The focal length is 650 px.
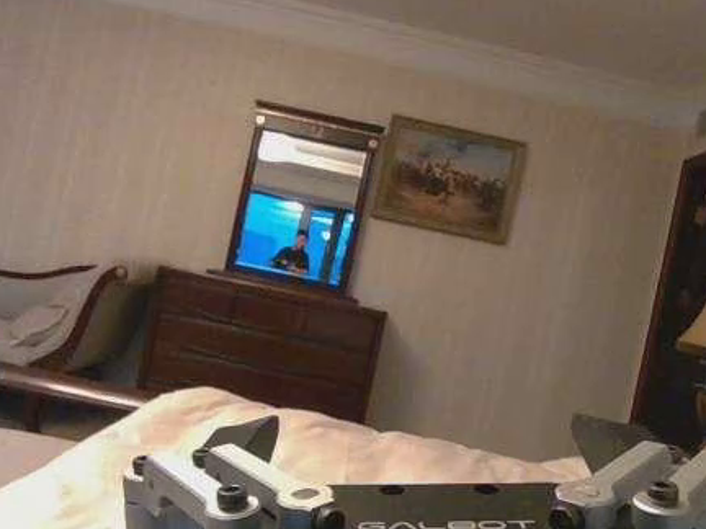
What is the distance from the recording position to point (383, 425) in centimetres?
366.8

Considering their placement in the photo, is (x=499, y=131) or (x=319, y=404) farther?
(x=499, y=131)

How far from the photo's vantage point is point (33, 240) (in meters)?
3.717

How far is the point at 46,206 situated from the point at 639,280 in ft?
11.311

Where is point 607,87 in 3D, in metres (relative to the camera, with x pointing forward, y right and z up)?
(3.764, 1.513, 1.056)

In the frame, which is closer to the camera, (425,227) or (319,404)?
(319,404)

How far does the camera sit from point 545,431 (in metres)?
3.692

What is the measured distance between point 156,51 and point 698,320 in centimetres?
314.7

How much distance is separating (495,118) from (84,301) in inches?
95.36

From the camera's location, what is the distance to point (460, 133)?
3.747 m

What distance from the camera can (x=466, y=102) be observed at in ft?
12.326

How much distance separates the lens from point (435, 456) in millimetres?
1545

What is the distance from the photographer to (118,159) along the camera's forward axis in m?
3.736

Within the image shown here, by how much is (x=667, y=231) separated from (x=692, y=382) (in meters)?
0.930

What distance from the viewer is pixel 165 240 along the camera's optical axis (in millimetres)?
3721

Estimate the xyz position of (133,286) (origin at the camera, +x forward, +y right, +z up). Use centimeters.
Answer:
(312.3, -103.8, -10.5)

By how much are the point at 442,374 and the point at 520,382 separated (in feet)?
1.526

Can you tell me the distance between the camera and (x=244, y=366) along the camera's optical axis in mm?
3215

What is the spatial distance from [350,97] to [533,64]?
3.592ft

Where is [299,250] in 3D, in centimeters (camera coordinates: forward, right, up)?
(369.7, -29.6, 7.9)

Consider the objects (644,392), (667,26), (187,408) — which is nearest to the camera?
(187,408)

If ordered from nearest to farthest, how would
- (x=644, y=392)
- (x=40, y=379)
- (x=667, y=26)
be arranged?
(x=40, y=379) < (x=667, y=26) < (x=644, y=392)

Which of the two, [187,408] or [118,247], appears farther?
[118,247]
